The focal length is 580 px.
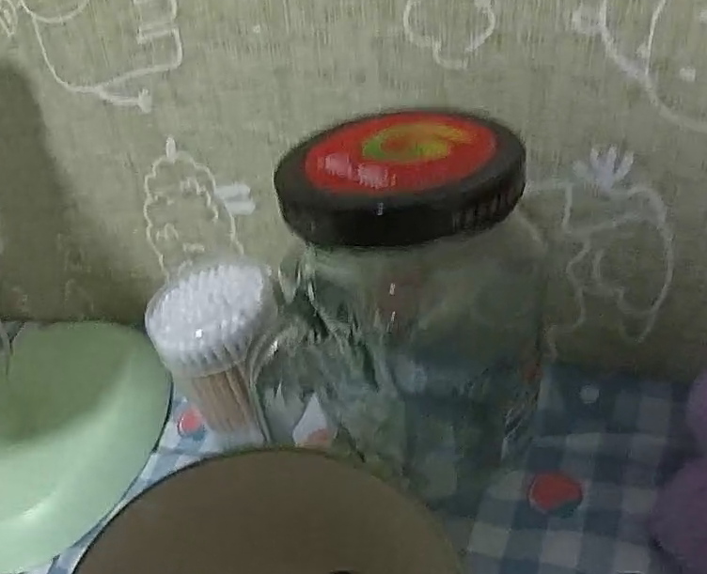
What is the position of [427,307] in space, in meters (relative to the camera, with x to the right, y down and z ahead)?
(0.020, 0.006, 0.159)

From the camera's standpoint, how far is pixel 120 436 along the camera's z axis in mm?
273

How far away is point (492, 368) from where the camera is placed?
0.584 feet

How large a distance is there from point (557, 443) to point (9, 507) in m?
0.272

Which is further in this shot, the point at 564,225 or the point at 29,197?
the point at 29,197

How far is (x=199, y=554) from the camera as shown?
6.65 inches

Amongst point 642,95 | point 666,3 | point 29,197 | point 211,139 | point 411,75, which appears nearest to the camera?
point 666,3

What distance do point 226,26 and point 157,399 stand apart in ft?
0.617

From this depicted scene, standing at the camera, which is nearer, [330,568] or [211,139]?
[330,568]

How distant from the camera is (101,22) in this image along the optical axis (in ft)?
0.799

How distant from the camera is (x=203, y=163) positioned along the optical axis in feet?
0.902

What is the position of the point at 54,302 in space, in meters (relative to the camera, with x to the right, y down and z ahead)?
(-0.224, -0.002, 0.394)

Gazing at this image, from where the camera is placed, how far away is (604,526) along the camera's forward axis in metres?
0.197

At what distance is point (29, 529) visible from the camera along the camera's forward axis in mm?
238

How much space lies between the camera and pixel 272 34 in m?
0.223

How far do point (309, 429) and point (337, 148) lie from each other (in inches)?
3.57

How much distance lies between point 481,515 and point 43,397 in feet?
0.822

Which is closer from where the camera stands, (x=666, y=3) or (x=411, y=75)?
(x=666, y=3)

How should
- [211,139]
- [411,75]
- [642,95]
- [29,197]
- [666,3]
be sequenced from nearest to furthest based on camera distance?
[666,3]
[642,95]
[411,75]
[211,139]
[29,197]

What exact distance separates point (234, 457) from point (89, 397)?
15.7 centimetres

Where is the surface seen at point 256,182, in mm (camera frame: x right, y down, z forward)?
(-47, -51, 271)

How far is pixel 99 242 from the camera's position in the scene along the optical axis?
0.337m

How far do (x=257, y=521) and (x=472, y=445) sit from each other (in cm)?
7.9
